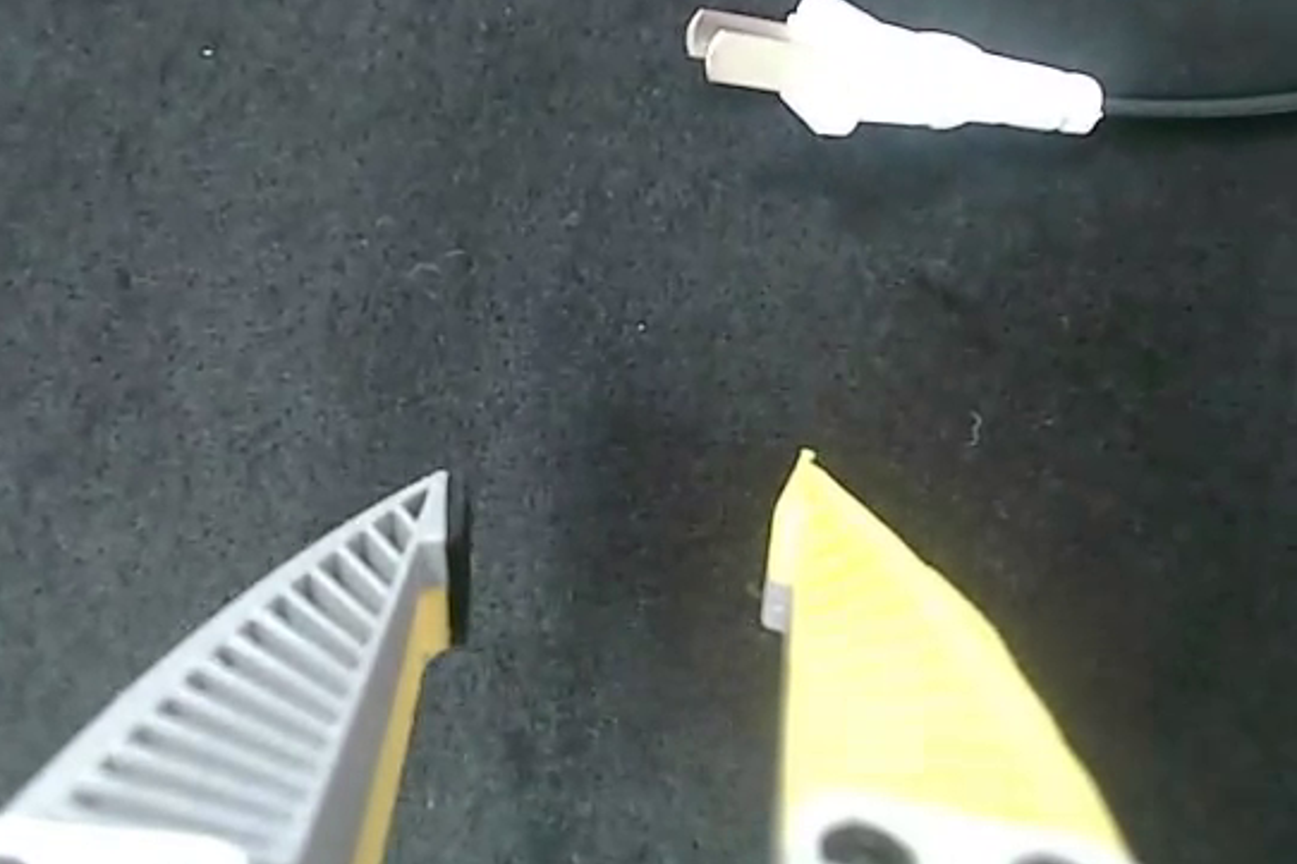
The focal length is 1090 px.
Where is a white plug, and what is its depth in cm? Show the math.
Pixel: (845, 70)
Endpoints: (693, 21), (1028, 129)
Size in the image = sqrt((1028 - 693)**2 + (129 - 21)**2) = 352 px
True size ~ 4.8 cm
Distance from the camera = focal length * true size / size in the image = 1090 * 4.8 / 352 = 14.9 cm
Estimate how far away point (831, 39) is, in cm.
14.2
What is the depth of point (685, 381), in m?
0.15
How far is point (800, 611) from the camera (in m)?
0.11
